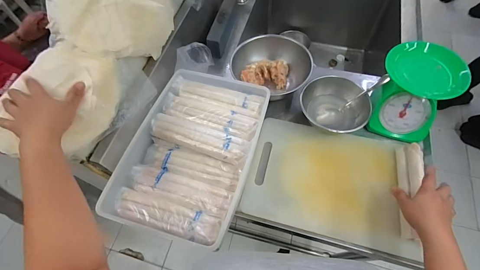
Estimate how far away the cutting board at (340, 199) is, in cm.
60.1
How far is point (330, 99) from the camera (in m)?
0.594
